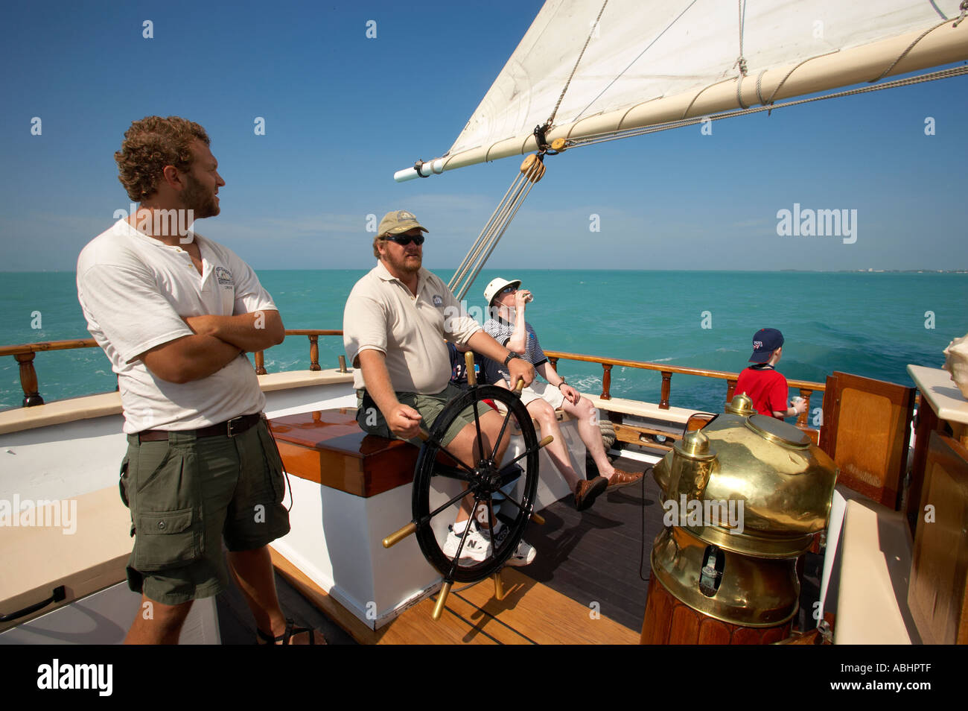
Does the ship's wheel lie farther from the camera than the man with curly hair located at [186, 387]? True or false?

true

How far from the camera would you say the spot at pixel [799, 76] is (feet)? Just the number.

9.2

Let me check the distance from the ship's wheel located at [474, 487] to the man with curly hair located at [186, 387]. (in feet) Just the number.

3.1

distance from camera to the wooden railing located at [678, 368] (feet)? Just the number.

13.5

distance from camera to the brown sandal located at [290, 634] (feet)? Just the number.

5.8

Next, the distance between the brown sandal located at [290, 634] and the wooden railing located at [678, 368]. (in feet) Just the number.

10.6

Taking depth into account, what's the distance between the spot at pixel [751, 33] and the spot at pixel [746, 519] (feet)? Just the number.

10.7

